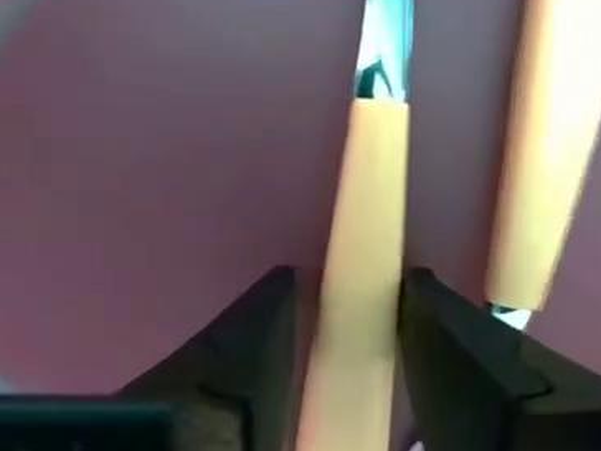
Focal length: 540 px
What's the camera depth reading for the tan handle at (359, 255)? 102 millimetres
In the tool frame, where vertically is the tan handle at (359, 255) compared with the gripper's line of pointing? up 10 millimetres
